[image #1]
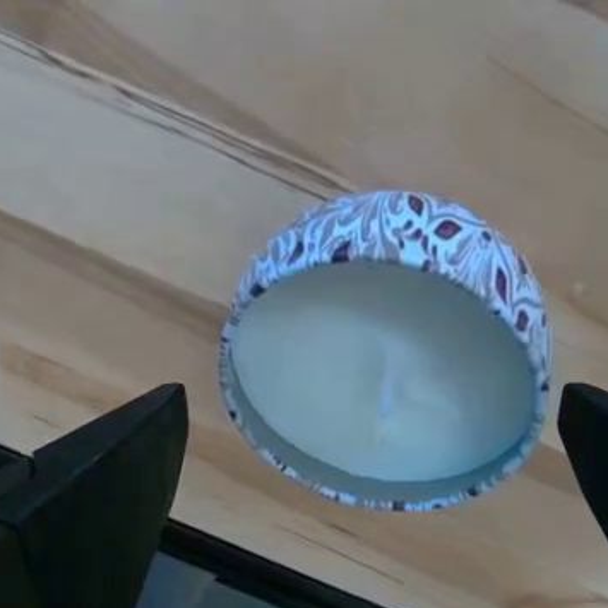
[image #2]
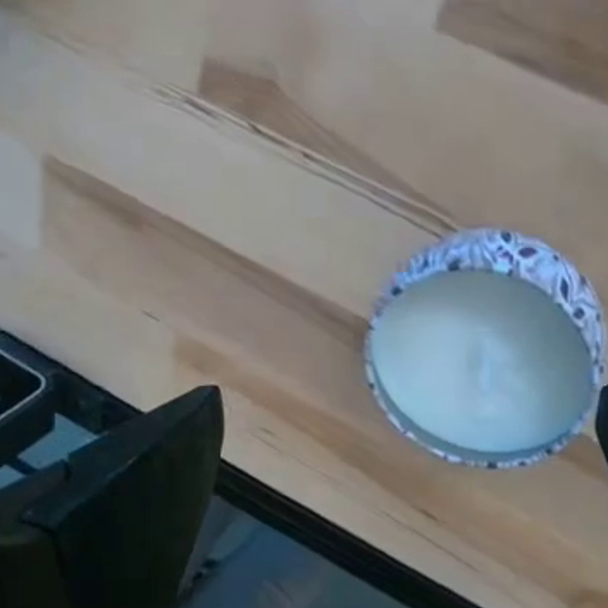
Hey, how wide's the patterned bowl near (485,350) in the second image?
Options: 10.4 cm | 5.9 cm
5.9 cm
